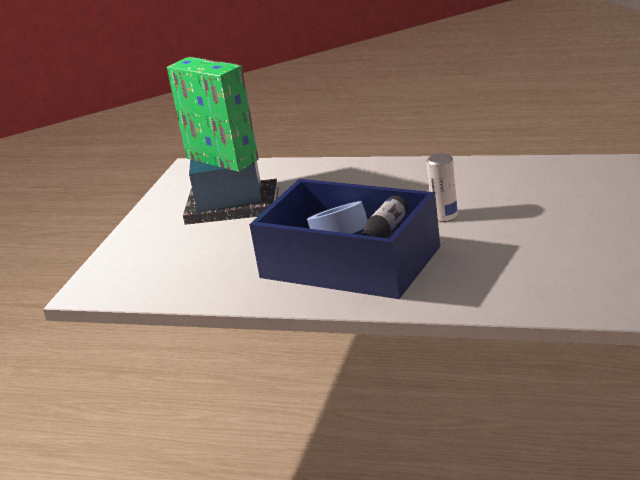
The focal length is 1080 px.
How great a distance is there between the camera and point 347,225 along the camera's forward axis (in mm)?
2045

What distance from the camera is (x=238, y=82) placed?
2.221 metres

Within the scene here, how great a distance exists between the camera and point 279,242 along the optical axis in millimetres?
2035

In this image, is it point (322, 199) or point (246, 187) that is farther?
point (246, 187)

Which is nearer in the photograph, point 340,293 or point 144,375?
point 340,293

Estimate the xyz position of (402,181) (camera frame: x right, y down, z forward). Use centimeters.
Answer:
(18.4, -13.0, 239.5)

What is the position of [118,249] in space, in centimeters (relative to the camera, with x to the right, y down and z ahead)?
(-43.0, 2.0, 229.7)

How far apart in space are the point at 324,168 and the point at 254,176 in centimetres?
25.0

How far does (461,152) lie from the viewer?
426.9 cm

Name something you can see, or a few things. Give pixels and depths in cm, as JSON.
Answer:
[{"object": "box", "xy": [213, 112], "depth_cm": 224.3}, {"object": "can", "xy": [443, 185], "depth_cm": 215.8}]

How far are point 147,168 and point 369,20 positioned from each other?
1.683 meters

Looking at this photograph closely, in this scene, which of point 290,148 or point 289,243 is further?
point 290,148

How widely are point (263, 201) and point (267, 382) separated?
881mm

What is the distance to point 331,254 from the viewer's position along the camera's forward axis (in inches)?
78.29

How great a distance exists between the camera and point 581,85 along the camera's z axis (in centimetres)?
470.6

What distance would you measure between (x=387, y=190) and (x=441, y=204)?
0.144m

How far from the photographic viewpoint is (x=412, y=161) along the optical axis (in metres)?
2.480

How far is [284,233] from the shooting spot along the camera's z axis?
2.018 meters
